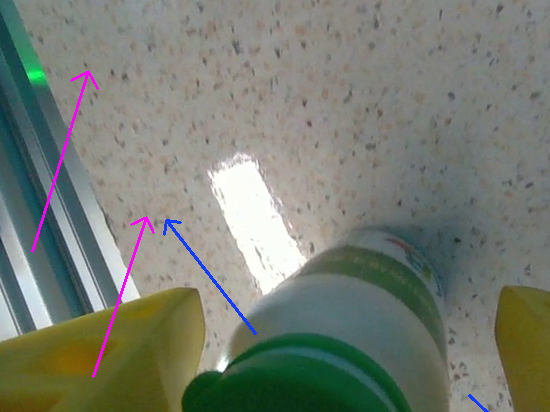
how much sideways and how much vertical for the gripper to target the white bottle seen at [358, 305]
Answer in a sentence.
0.2 centimeters to the right and 0.2 centimeters up should do it.
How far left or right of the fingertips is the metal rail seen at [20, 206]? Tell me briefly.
15.0 centimeters to the left, approximately.
